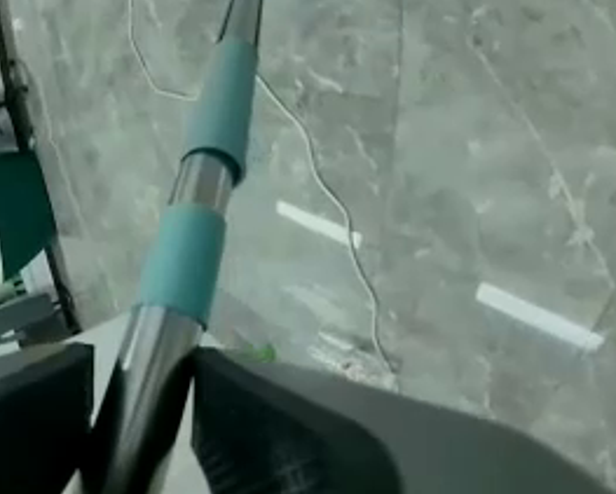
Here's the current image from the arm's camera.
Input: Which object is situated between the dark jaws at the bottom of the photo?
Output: A shiny metal pole
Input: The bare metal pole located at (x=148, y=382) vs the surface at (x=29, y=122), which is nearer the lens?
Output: the bare metal pole located at (x=148, y=382)
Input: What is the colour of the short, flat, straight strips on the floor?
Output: White
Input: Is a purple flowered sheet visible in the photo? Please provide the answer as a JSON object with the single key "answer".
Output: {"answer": "no"}
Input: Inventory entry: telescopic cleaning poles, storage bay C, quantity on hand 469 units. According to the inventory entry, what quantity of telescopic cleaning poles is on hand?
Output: 469 units
